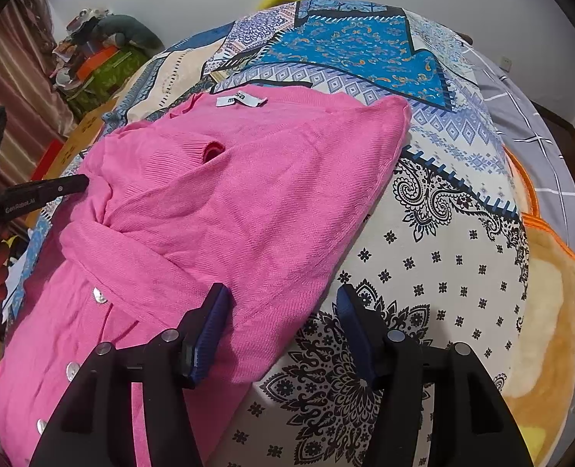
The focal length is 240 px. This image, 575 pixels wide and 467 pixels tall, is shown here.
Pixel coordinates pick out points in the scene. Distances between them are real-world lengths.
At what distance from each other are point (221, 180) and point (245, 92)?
0.122 m

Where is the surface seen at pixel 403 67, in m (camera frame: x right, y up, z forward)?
(0.147, 0.208, 0.220)

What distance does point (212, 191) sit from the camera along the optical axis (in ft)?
0.412

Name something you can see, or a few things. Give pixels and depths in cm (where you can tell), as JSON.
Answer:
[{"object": "bedspread", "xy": [441, 284], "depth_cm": 11.8}, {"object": "orange blanket", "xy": [547, 304]}]

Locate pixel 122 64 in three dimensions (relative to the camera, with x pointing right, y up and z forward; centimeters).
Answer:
(-101.9, 105.5, 92.7)

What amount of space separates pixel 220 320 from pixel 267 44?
38.1 cm

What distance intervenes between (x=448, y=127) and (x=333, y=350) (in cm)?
21.7

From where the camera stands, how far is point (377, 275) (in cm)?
12.3

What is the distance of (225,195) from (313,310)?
0.076 metres

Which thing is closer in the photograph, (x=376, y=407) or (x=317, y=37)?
(x=376, y=407)

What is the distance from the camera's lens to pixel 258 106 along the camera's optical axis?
0.180 metres

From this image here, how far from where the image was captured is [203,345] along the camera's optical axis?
0.074m

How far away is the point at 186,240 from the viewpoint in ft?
0.397

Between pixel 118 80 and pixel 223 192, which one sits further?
pixel 118 80

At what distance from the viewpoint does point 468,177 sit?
0.467 ft

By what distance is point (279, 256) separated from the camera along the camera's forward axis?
11.3 cm

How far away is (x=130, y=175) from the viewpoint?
14.5 cm

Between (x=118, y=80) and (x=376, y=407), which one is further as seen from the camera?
(x=118, y=80)
